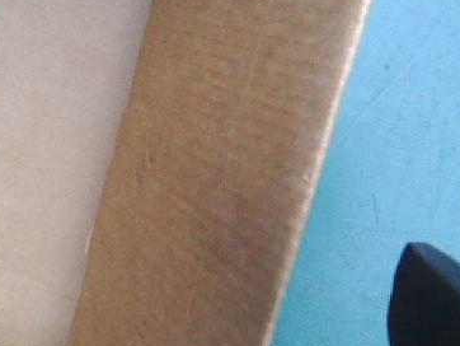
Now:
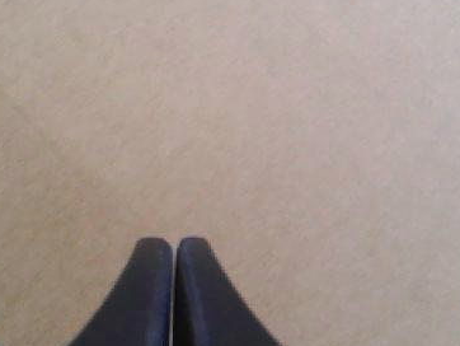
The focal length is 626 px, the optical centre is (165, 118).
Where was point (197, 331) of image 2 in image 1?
on the gripper
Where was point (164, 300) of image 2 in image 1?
on the gripper
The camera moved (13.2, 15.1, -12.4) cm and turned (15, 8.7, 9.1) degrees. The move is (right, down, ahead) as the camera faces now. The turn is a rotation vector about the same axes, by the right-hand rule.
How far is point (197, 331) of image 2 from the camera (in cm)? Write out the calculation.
Same point in image 1: it moves with the camera, so can't triangulate
Depth by eye ~ 8.6 cm
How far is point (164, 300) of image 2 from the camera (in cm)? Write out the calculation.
Same point in image 1: it moves with the camera, so can't triangulate
Depth by eye ~ 9.4 cm
